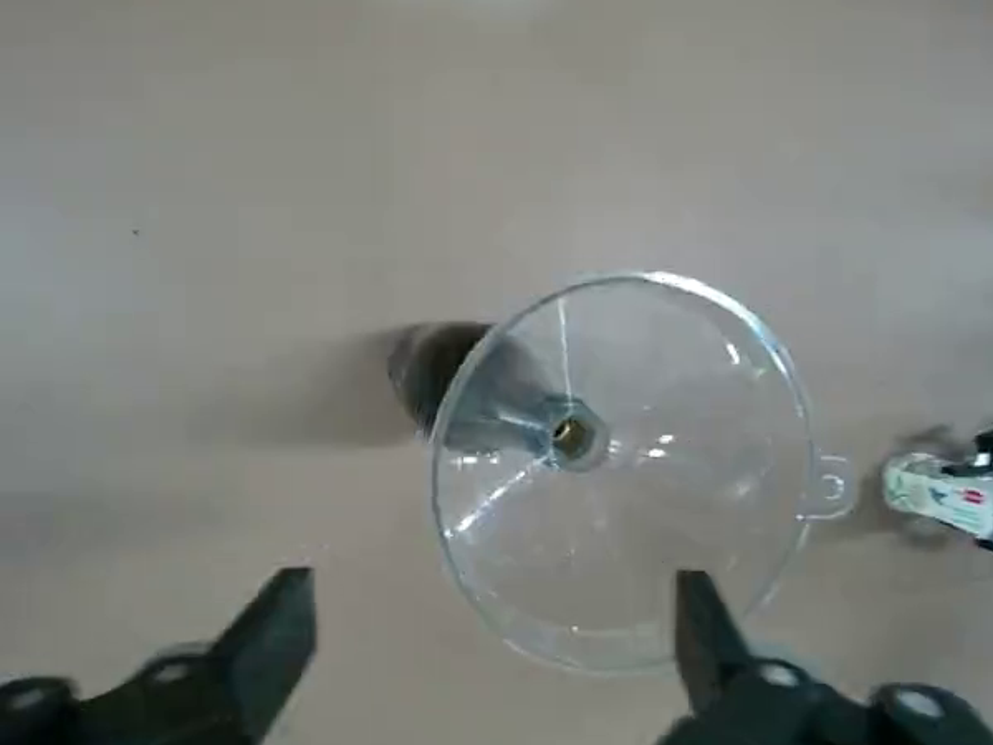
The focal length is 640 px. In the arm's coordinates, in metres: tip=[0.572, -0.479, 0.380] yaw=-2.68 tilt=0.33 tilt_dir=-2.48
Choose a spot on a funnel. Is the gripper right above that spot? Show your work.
Funnel: pixel (583, 447)
Going straight down, the gripper lands at: (377, 409)
Gap right in the picture: about 0.062 m
Gap up in the picture: about 0.013 m, after correcting for the viewing angle (in raw pixels, the point is below the landing spot)
Picture right, in the arm's axes = (cos(yaw), sin(yaw)) = (cos(-2.68), sin(-2.68)) = (-0.895, -0.445)
Picture up, in the arm's axes = (-sin(yaw), cos(yaw)) = (0.445, -0.895)
Move = gap right * picture right + gap up * picture up = 0.062 * (-0.895, -0.445) + 0.013 * (0.445, -0.895) = (-0.050, -0.039) m
Target = tip + move = (0.572, -0.479) + (-0.050, -0.039) = (0.522, -0.518) m
Length of the move = sqrt((-0.050)^2 + (-0.039)^2) = 0.063 m
Lined up (within 0.02 m)? 0.063 >= 0.02, so no
